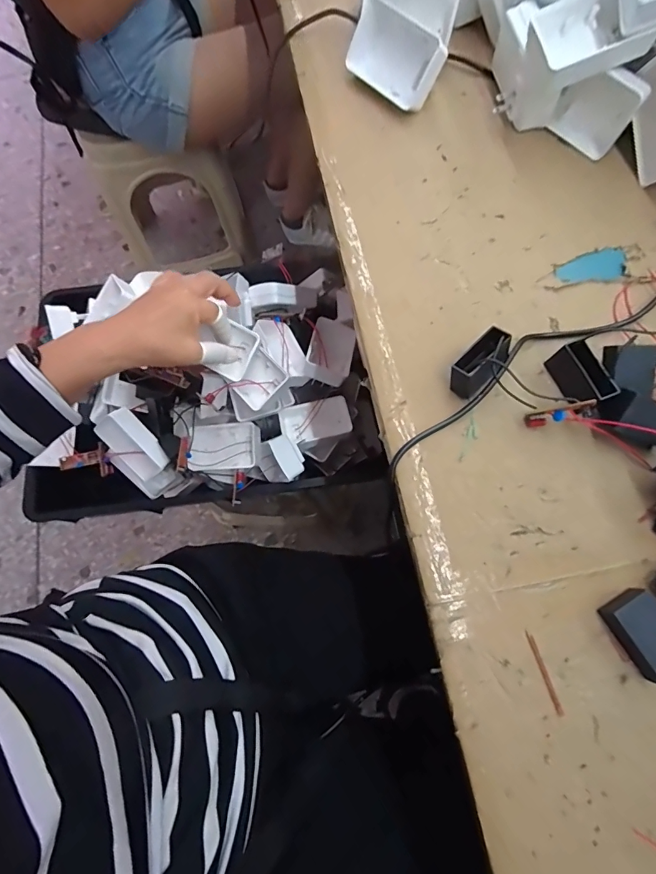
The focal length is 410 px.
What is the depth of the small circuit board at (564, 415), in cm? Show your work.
Edge pixels: (524, 422), (596, 406)
True size ≈ 5.3 cm
Apparent size = √((596 - 524)² + (422 - 406)²) = 74 px
Depth = focal length · true size / apparent size = 410 · 5.3 / 74 = 29.4 cm
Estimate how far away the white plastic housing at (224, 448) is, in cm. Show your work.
Edge pixels: (189, 451), (260, 451)
True size ≈ 8.8 cm
Apparent size = 260 - 189 = 71 px
Depth = focal length · true size / apparent size = 410 · 8.8 / 71 = 50.8 cm
